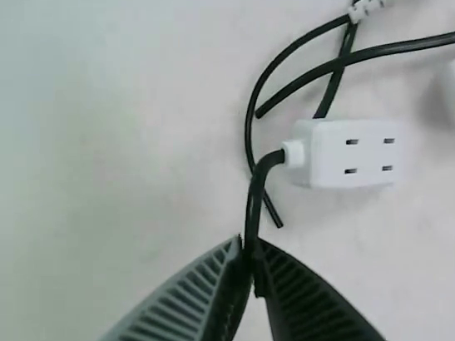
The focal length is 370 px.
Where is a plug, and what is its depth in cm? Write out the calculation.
Pixel: (329, 153)
Opposite edges: (342, 120), (342, 187)
Span in the image = 187 - 120 = 67 px
True span ≈ 2.8 cm
Distance from the camera = focal length · true span / span in the image = 370 · 2.8 / 67 = 15.5 cm
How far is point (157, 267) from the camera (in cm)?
20.8
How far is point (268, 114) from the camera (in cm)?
19.1
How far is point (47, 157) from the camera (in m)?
0.219
